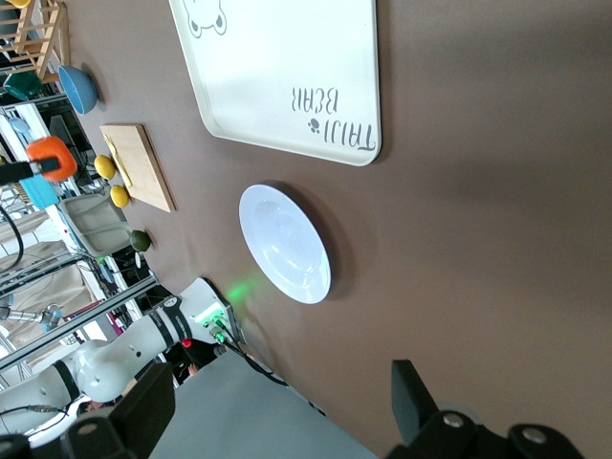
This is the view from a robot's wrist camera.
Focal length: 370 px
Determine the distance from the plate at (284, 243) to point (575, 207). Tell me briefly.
Just about 17.2 inches.
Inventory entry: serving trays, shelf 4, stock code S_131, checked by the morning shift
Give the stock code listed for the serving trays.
S_131
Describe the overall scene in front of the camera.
A brown tabletop holds an empty white dish, a white tray with printed lettering and a wooden board with yellow fruit beside it. A white robot arm with a glowing green light reaches in from one side, and dark gripper fingers show at the edge. The background is cluttered with metal framing, cables and assorted containers.
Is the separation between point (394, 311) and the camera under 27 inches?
Yes.
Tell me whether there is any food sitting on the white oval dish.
No, it's empty.
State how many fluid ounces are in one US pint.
16 fluid ounces
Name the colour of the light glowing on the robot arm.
Green
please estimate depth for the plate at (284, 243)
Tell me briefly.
Approximately 25.5 inches.
